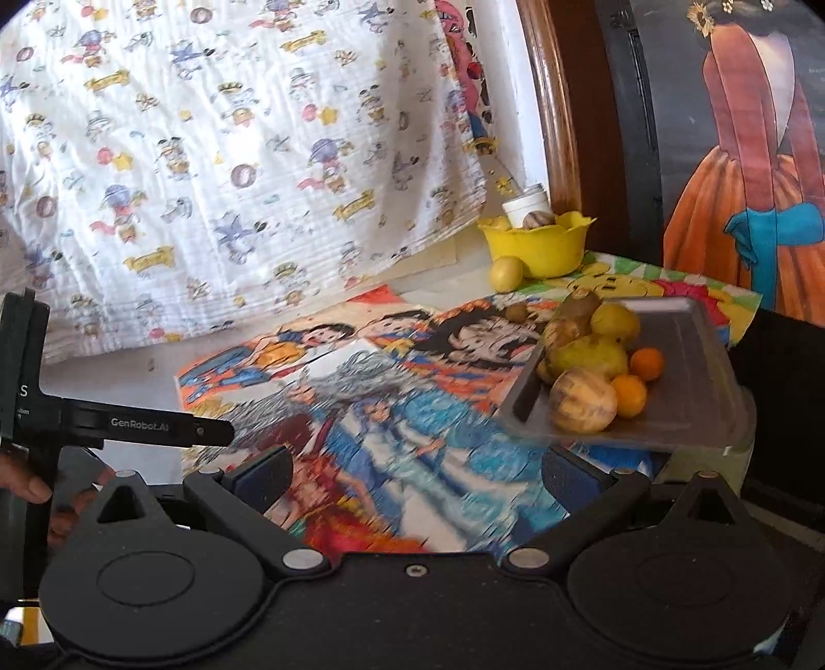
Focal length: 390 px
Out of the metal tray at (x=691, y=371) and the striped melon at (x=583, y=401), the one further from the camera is the metal tray.
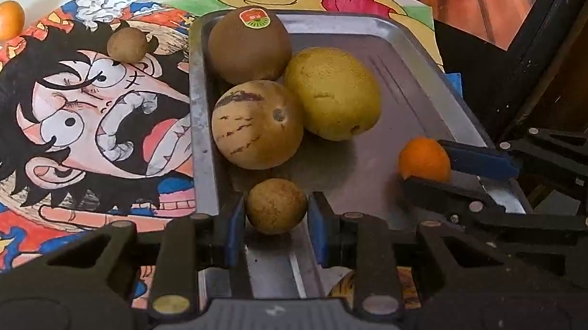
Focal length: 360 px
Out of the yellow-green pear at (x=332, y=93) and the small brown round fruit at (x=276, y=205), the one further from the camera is the yellow-green pear.
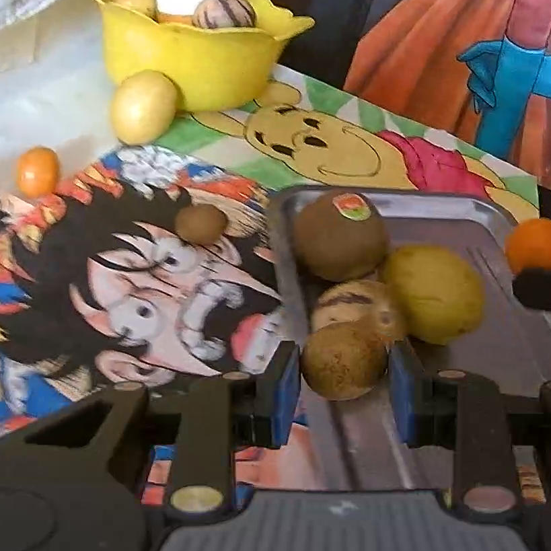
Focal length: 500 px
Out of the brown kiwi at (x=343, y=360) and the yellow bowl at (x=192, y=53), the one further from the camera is the yellow bowl.
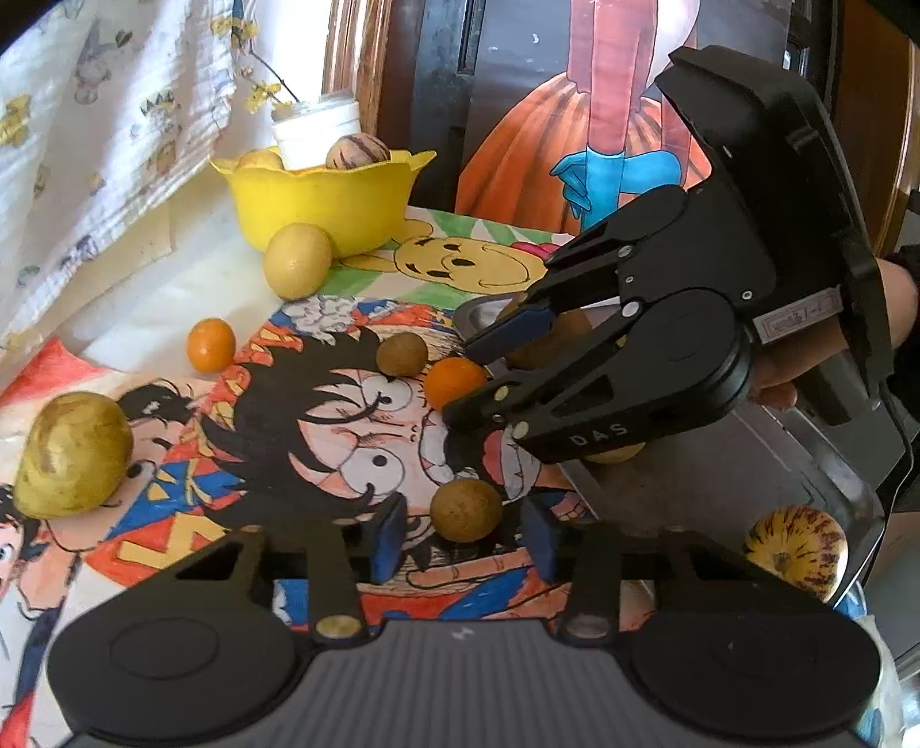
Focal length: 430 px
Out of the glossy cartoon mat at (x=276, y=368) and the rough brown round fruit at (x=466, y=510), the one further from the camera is the glossy cartoon mat.
